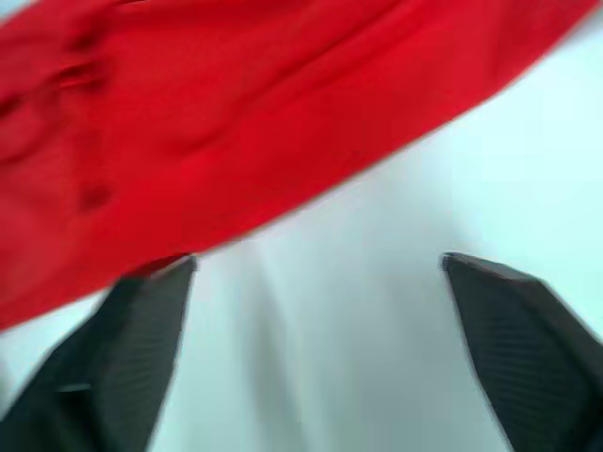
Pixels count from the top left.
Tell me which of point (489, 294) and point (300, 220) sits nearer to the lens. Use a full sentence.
For point (489, 294) versus point (300, 220), closer to the camera is point (489, 294).

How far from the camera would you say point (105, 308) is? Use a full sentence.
The range from the camera to point (105, 308) is 6.6 centimetres.

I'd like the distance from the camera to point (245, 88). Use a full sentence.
Along the camera's viewing axis, point (245, 88) is 17.9 centimetres out.

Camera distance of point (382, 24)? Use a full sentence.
Point (382, 24) appears at a camera distance of 14.9 centimetres.

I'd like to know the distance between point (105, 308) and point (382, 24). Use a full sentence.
The segment joining point (105, 308) and point (382, 24) has a length of 14.4 centimetres.

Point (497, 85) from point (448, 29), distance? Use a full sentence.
As the crow flies, point (497, 85) to point (448, 29) is 2.9 centimetres.

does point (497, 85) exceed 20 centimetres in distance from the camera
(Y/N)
N.

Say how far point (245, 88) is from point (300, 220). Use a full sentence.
The distance of point (245, 88) from point (300, 220) is about 7.4 centimetres.

